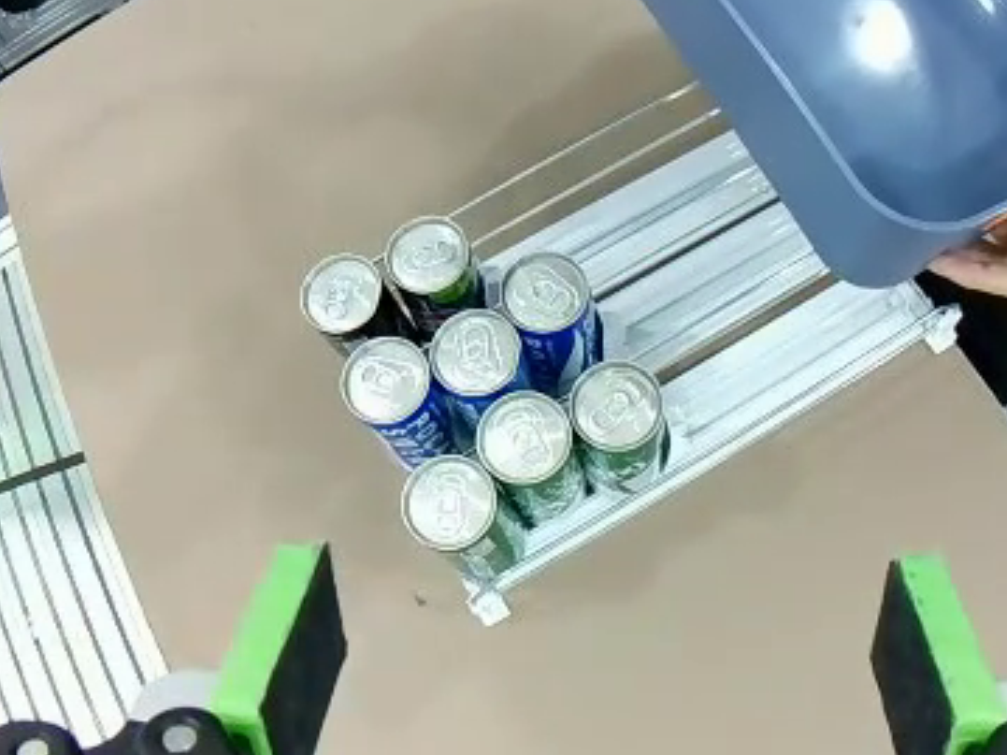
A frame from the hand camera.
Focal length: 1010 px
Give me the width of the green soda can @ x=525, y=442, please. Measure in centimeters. 4.8 centimetres
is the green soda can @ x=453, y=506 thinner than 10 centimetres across yes
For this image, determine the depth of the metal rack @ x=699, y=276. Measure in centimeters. 71.7 centimetres
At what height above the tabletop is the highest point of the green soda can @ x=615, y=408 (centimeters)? 14.2 centimetres
